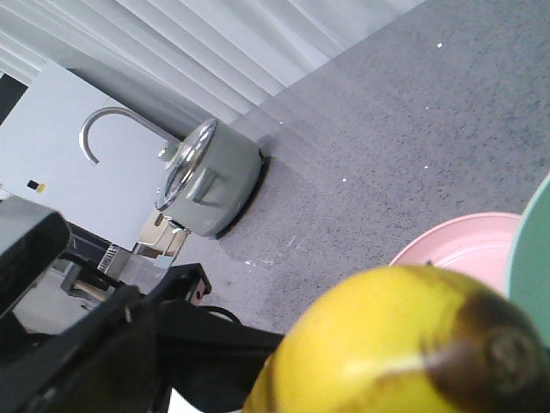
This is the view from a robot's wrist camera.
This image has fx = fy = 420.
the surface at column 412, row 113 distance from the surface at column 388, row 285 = 0.52 metres
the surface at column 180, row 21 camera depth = 1.05 metres
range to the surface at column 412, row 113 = 0.56 metres
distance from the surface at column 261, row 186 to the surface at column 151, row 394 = 0.80 metres
